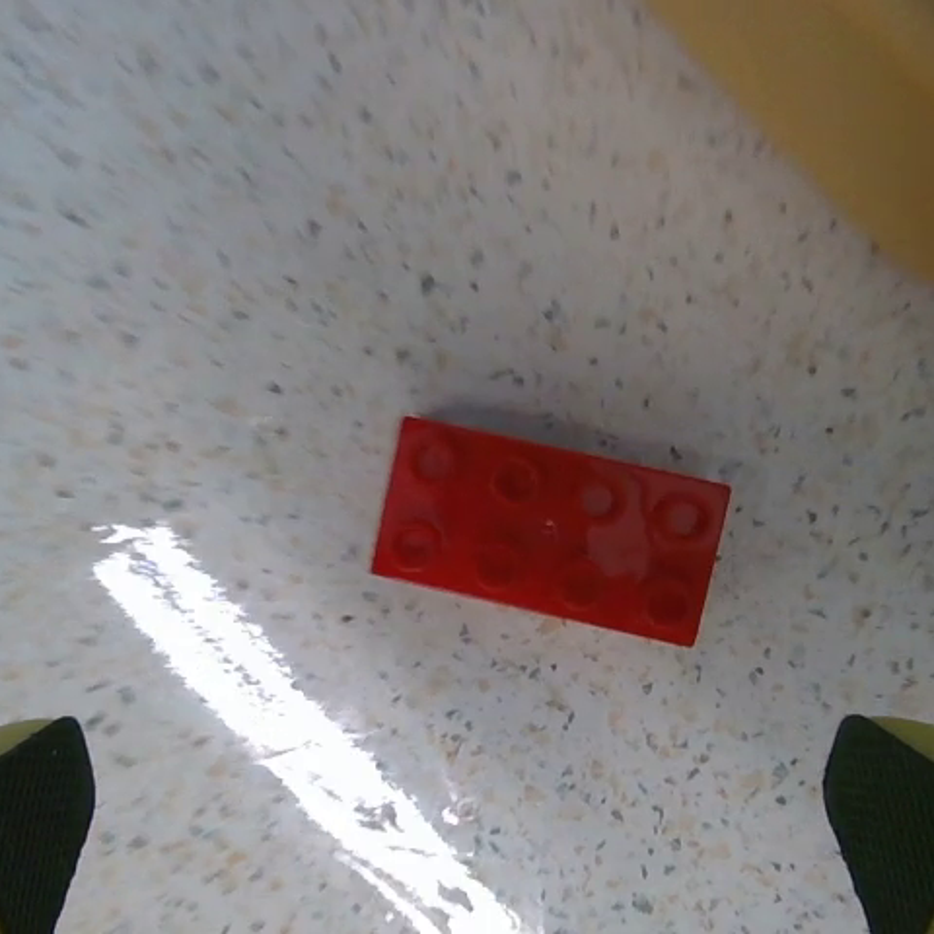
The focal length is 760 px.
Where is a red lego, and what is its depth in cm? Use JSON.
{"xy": [606, 543], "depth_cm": 14.3}
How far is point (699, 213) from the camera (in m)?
0.16
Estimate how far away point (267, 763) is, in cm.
17.0
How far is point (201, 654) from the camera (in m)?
0.17
